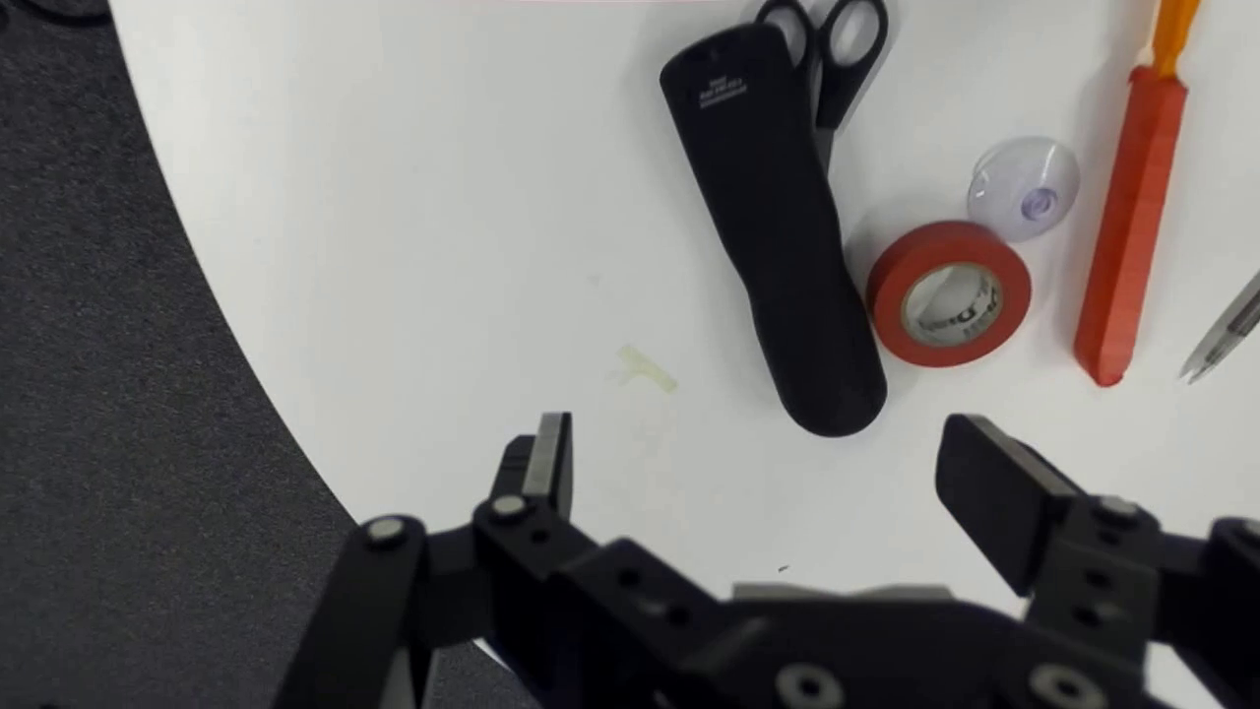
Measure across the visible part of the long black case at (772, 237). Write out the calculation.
Actual span ≈ 4.7 cm
Endpoints: (727, 255), (836, 213)
Apparent span = √((836 − 727)² + (255 − 213)²) = 117 px
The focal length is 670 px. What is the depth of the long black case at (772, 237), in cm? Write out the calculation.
Distance from the camera = focal length × actual span ÷ apparent span = 670 × 4.7 ÷ 117 = 26.9 cm
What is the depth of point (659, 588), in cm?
8.8
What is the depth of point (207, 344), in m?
1.271
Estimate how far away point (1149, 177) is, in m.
0.265
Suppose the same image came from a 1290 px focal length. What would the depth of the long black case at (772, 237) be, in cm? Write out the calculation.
Distance from the camera = focal length × actual span ÷ apparent span = 1290 × 4.7 ÷ 117 = 51.8 cm
